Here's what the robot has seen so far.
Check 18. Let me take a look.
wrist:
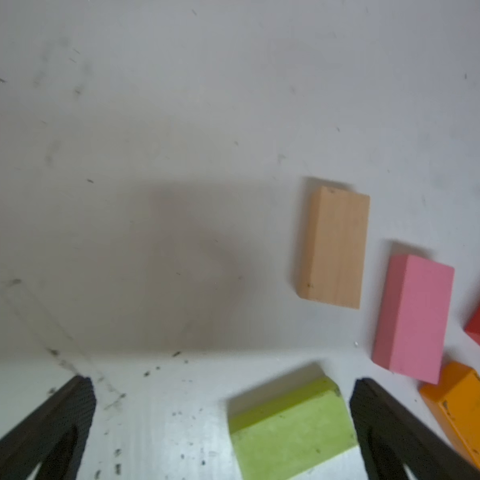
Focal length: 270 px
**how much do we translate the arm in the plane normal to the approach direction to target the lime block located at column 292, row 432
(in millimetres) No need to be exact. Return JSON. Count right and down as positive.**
{"right_mm": 34, "down_mm": 54}

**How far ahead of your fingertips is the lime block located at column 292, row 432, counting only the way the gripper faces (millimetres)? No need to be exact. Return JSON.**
{"result_mm": 16}

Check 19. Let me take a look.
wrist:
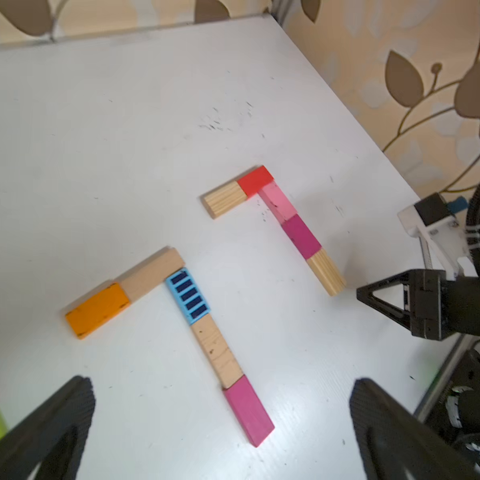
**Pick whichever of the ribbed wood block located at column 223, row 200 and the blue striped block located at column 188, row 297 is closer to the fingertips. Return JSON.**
{"result": "blue striped block"}

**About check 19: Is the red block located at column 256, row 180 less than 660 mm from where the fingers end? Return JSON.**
{"result": true}

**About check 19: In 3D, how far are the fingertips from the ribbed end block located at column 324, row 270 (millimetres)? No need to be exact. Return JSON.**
{"result_mm": 323}

